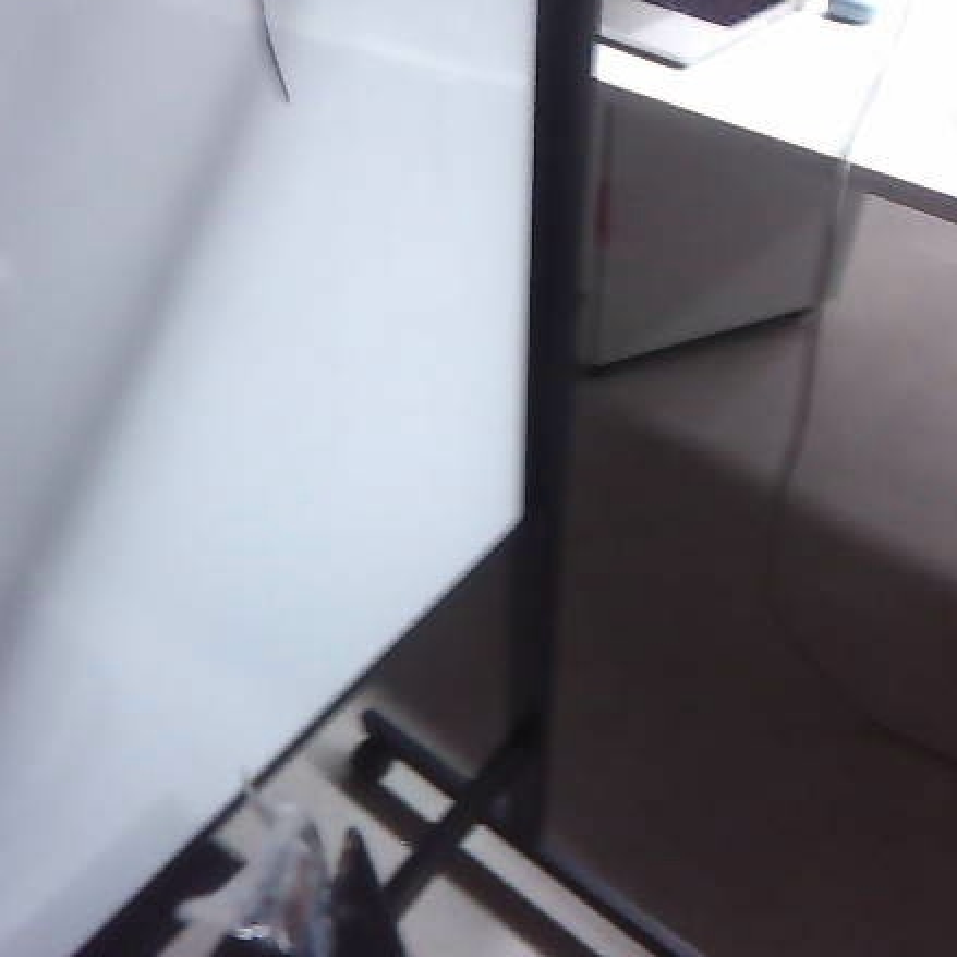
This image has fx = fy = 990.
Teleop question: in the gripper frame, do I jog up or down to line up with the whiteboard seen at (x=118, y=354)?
In the end effector's frame, pointing straight at the whiteboard seen at (x=118, y=354) requires the gripper to move down.
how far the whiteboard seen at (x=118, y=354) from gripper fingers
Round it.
Straight-line range from the fingertips to the whiteboard seen at (x=118, y=354): 32 cm.
